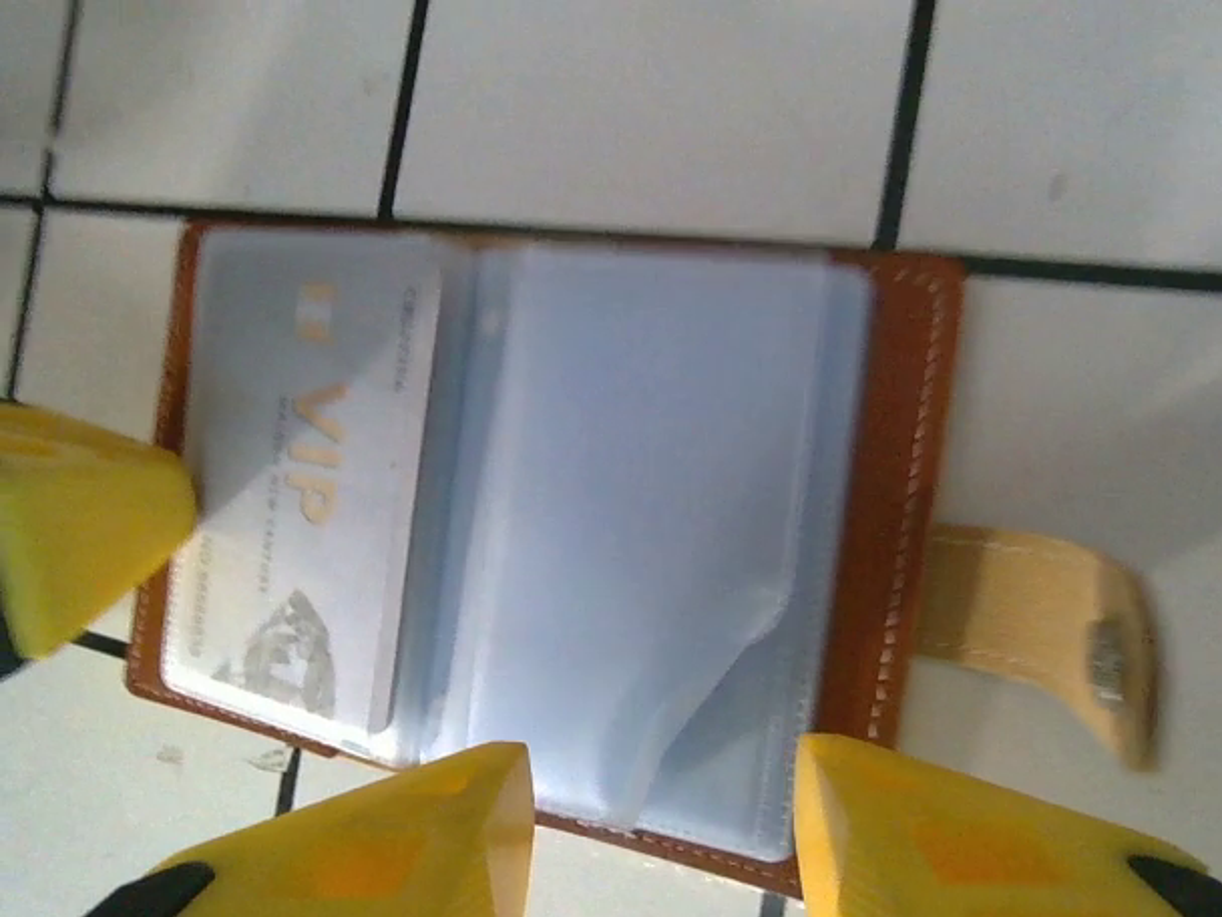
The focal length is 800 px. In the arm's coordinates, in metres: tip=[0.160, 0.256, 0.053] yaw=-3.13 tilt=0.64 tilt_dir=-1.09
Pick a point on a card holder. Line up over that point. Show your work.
Card holder: pixel (680, 775)
Going straight down, the gripper lands at: (731, 724)
Error right in the image ≈ -0.009 m
Error up in the image ≈ -0.009 m
Image right, in the arm's axes = (cos(yaw), sin(yaw)) = (cos(-3.13), sin(-3.13)) = (-1.000, -0.012)
Image up, in the arm's axes = (-sin(yaw), cos(yaw)) = (0.012, -1.000)
Move = error right · image right + error up · image up = -0.009 · (-1.000, -0.012) + (-0.009) · (0.012, -1.000) = (0.009, 0.009) m
Goal = tip + move = (0.160, 0.256) + (0.009, 0.009) = (0.169, 0.265) m
Distance to move = √(0.009² + 0.009²) = 0.013 m
Lined up already (within 0.02 m)? 0.013 < 0.02, so yes
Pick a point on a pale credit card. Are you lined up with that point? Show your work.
Pale credit card: pixel (314, 322)
Going straight down, the gripper lands at: (731, 724)
Error right in the image ≈ -0.075 m
Error up in the image ≈ 0.072 m
Image right, in the arm's axes = (cos(yaw), sin(yaw)) = (cos(-3.13), sin(-3.13)) = (-1.000, -0.012)
Image up, in the arm's axes = (-sin(yaw), cos(yaw)) = (0.012, -1.000)
Move = error right · image right + error up · image up = -0.075 · (-1.000, -0.012) + 0.072 · (0.012, -1.000) = (0.076, -0.071) m
Goal = tip + move = (0.160, 0.256) + (0.076, -0.071) = (0.236, 0.185) m
Distance to move = √(0.076² + (-0.071)²) = 0.104 m
Lined up (within 0.02 m)? 0.104 ≥ 0.02, so no
